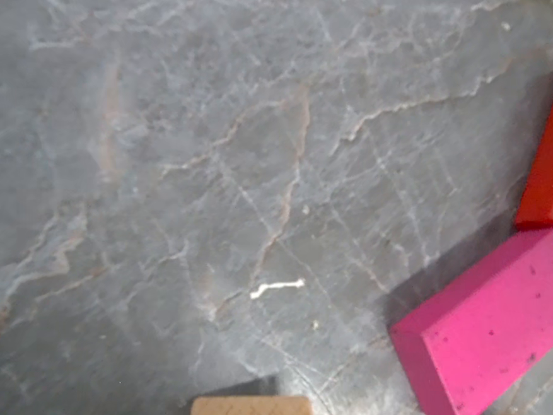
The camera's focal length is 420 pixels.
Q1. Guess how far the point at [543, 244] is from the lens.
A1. 5.1 inches.

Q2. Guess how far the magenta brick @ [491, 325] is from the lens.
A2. 4.6 inches.

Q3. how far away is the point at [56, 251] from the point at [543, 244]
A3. 5.2 inches.

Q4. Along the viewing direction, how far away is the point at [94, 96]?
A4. 3.9 inches.

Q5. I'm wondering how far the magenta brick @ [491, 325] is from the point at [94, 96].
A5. 4.6 inches.

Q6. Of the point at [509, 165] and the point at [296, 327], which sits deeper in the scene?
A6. The point at [509, 165].

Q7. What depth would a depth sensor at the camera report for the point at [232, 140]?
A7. 4.3 inches.

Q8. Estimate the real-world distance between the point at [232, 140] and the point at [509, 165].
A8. 3.8 inches.

